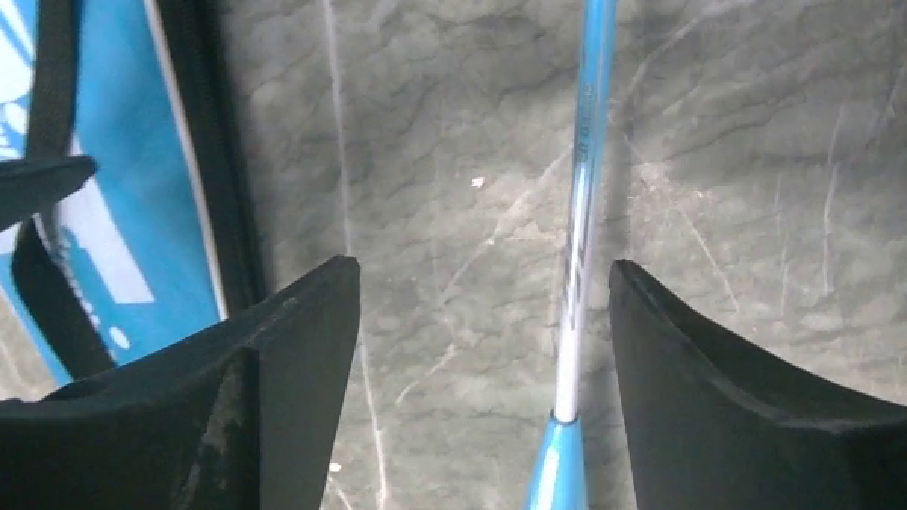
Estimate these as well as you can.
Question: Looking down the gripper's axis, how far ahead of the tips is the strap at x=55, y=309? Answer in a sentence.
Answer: The approach-axis offset between the TCP and the strap at x=55, y=309 is 7 cm.

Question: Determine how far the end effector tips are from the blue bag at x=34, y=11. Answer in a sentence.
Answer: Measured from the fingertips, the blue bag at x=34, y=11 is 20 cm away.

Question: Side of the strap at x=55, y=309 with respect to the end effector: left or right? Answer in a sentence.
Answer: For alignment with the strap at x=55, y=309, the direction of travel is left.

